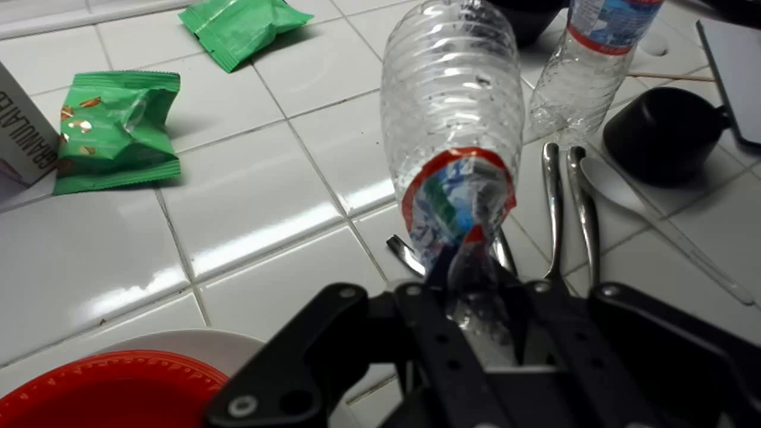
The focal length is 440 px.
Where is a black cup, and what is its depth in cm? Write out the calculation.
Location: (662, 134)
Edges: (635, 177), (688, 91)
Apparent size = sqrt((688 - 635)^2 + (177 - 91)^2) = 101 px
Actual size ≈ 8.1 cm
Distance = focal length * actual size / apparent size = 440 * 8.1 / 101 = 35.3 cm
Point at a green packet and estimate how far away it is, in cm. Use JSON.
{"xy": [115, 147], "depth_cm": 31.0}
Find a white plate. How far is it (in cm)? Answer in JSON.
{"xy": [220, 348], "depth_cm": 24.0}
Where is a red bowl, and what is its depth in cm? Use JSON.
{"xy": [128, 388], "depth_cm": 19.6}
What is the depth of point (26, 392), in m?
0.187
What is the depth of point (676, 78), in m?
0.446
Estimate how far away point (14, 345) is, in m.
0.253
